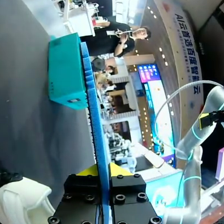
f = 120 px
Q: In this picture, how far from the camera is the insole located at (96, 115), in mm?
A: 80 mm.
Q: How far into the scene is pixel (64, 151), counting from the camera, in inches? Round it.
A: 18 in.
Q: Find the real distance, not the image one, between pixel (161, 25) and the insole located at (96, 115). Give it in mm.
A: 8267 mm.
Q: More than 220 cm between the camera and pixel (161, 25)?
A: Yes.
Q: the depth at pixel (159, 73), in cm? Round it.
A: 696 cm.
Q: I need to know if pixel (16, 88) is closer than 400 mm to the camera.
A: Yes.
